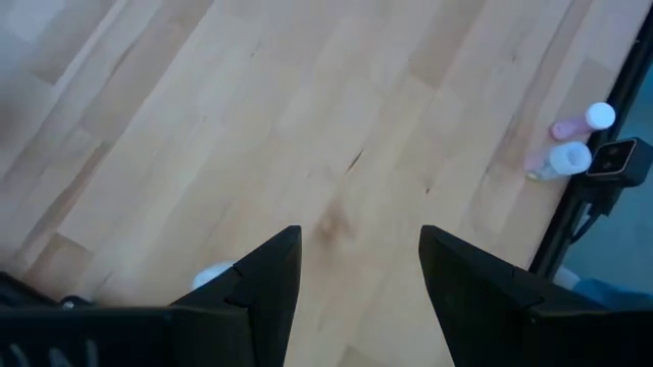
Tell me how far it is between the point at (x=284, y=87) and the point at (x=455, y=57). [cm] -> 20.9 centimetres.
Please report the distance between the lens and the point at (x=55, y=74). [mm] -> 367 millimetres.
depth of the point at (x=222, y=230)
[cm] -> 35.8 centimetres.
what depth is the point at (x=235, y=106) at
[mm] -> 374 millimetres.
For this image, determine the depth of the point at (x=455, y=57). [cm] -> 39.5 centimetres.
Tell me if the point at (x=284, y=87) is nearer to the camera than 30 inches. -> Yes.
